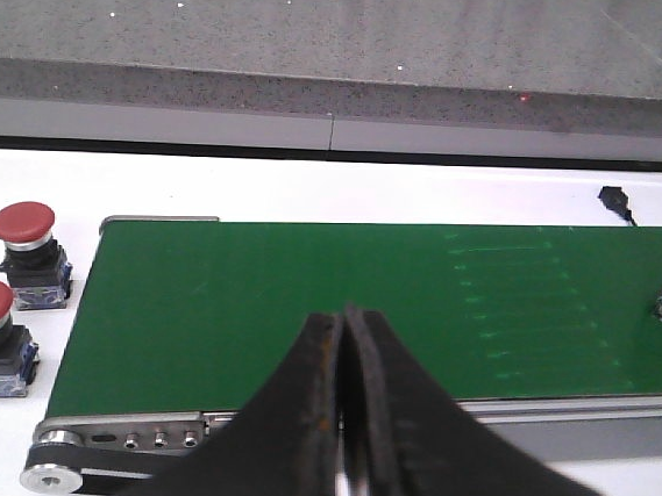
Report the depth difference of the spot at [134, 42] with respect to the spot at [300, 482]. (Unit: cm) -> ~48.2 centimeters
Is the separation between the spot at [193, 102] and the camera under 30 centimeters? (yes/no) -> no
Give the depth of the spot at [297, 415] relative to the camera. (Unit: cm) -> ~7.5 centimeters
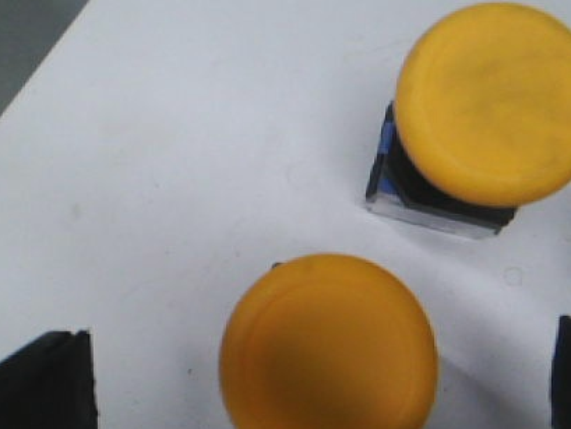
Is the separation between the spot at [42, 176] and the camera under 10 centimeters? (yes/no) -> no
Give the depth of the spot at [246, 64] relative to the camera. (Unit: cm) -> ~20.4 centimeters
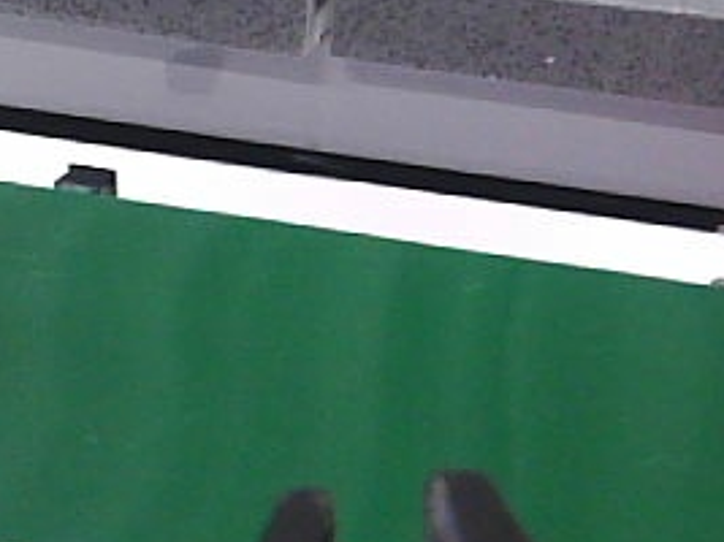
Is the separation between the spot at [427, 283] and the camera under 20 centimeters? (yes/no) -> no
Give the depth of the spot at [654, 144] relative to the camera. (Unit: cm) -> ~54.9 centimeters
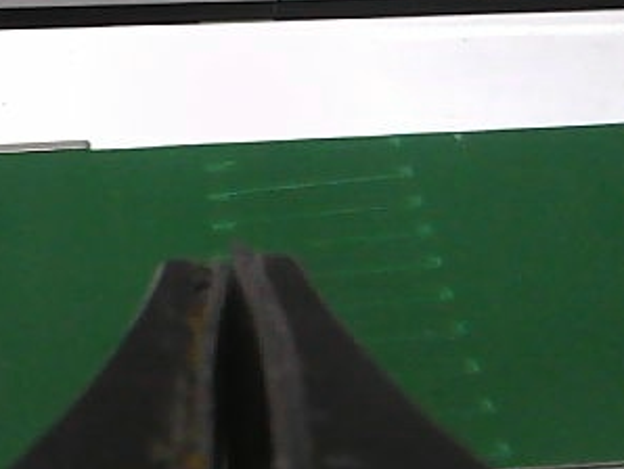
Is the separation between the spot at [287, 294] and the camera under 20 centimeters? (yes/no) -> yes
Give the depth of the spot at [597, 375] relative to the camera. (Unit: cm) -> ~34.3 centimeters
